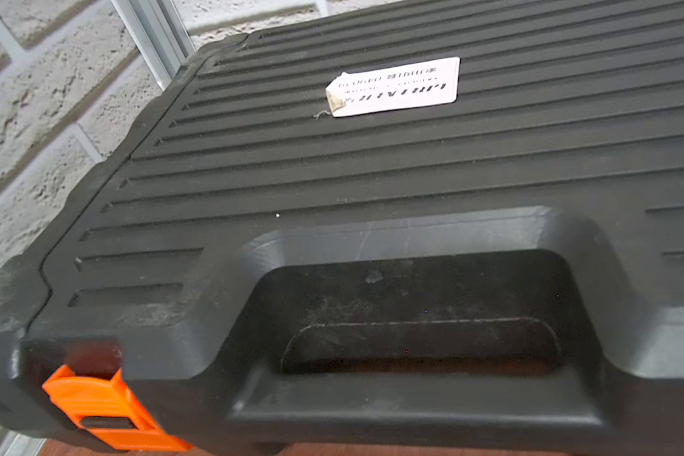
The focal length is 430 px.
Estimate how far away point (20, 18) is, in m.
0.287
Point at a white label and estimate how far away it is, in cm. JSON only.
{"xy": [419, 84], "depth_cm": 20.1}
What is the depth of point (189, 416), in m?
0.144
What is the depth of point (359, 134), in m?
0.188
